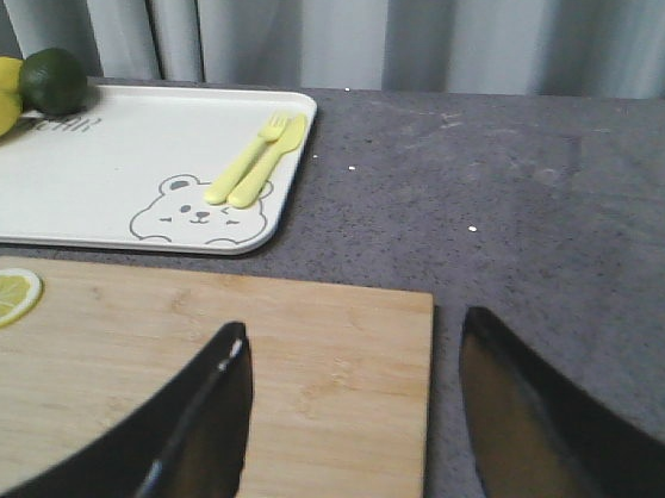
Left/right offset of the wooden board near (341,352) with respect to the end effector? Tell me briefly.
=> 0.9 centimeters to the left, roughly.
The wooden board near (341,352): how far in front of the fingers, along the direction the hand points? Tell me briefly.
=> 21.0 centimeters along the approach axis.
